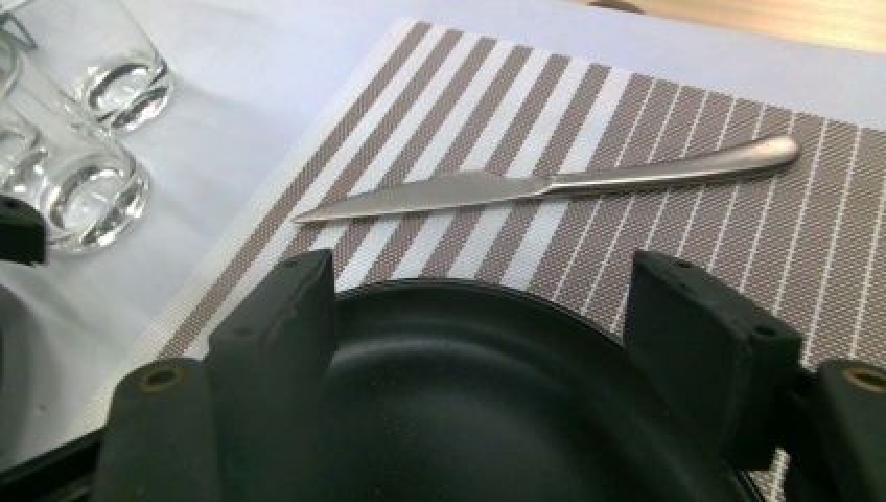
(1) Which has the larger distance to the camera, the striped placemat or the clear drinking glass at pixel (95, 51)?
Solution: the clear drinking glass
